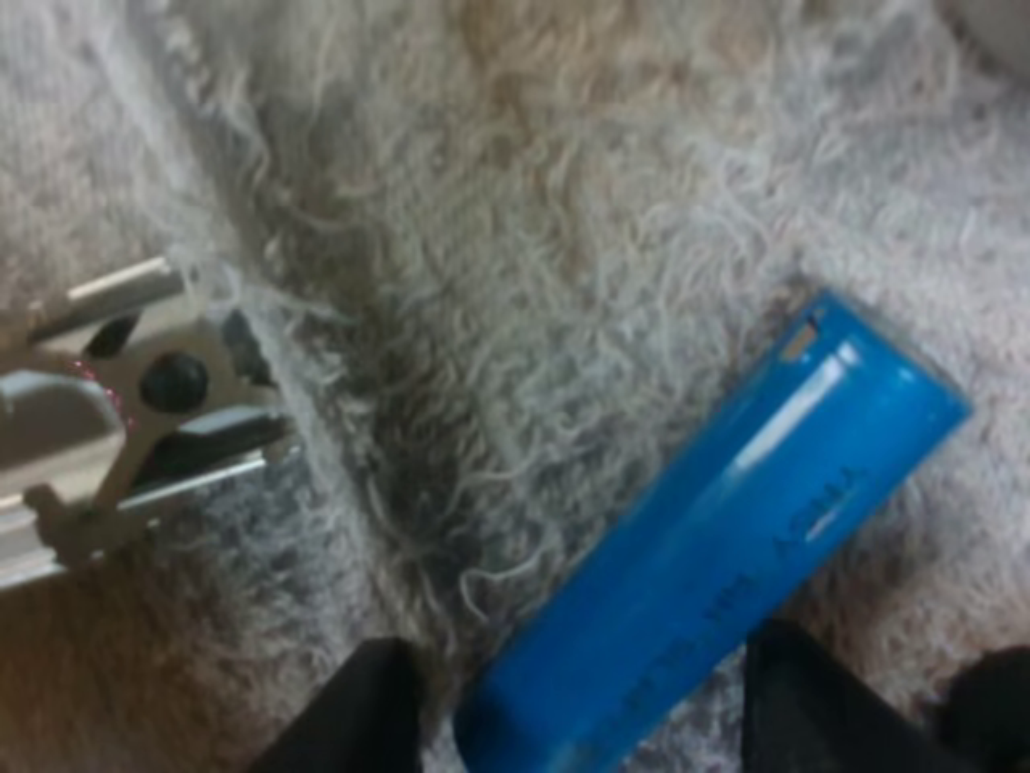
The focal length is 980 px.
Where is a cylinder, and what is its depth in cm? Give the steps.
Position in the image: (842, 409)
Opposite edges: (636, 504), (758, 624)
Size in pixels = sqrt((758 - 636)^2 + (624 - 504)^2) = 171 px
True size ≈ 1.6 cm
Depth = focal length * true size / size in pixels = 980 * 1.6 / 171 = 9.2 cm
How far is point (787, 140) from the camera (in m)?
0.091
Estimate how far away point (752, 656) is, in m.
0.099
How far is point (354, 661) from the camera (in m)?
0.099
